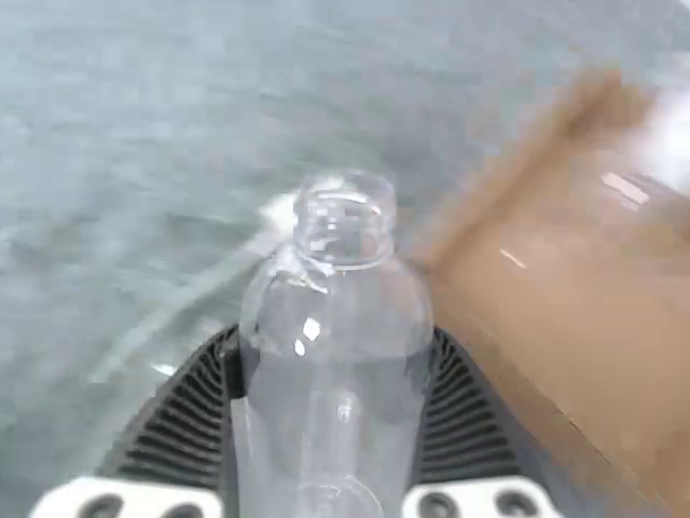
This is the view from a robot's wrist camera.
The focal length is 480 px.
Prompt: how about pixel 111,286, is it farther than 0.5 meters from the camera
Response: No

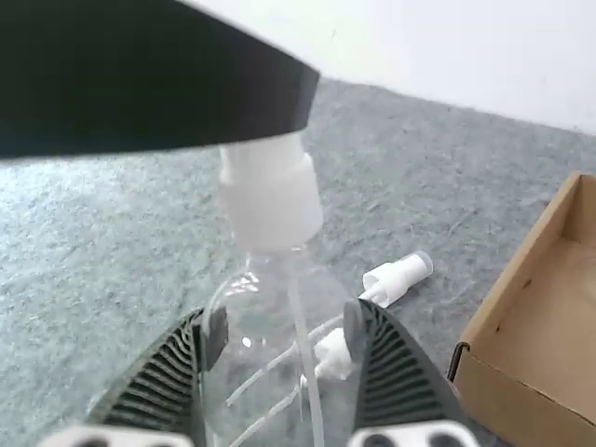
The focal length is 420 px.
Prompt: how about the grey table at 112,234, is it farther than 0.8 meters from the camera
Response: No

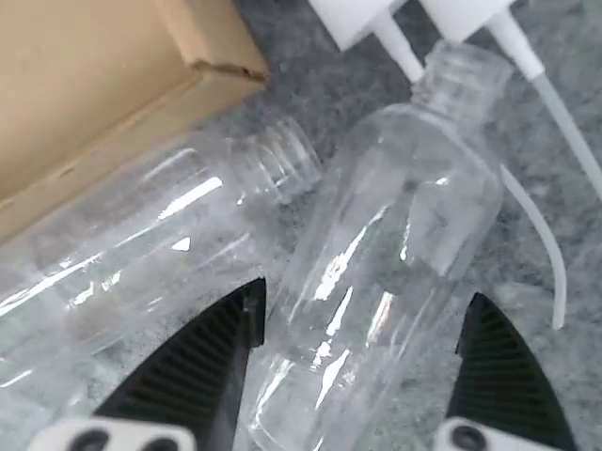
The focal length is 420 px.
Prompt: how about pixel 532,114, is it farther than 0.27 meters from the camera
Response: No

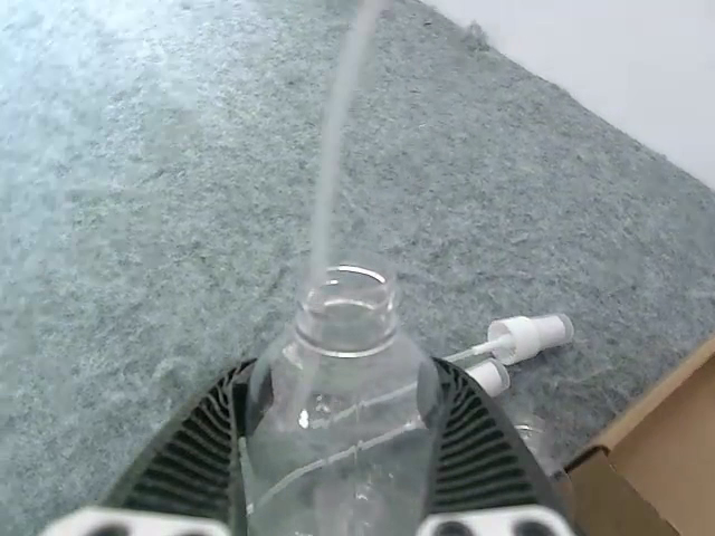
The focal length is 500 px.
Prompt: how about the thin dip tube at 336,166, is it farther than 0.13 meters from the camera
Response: Yes

